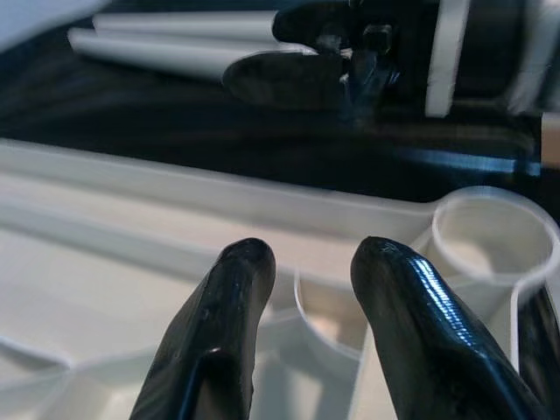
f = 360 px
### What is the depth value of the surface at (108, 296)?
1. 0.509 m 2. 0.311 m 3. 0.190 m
3

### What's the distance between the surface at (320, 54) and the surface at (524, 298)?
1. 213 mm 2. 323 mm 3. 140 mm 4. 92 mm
3

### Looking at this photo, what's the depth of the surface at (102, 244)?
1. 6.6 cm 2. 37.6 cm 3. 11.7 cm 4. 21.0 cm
4

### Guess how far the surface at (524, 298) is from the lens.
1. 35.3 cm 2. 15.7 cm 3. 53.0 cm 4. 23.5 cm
2

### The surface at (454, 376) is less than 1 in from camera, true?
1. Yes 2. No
2

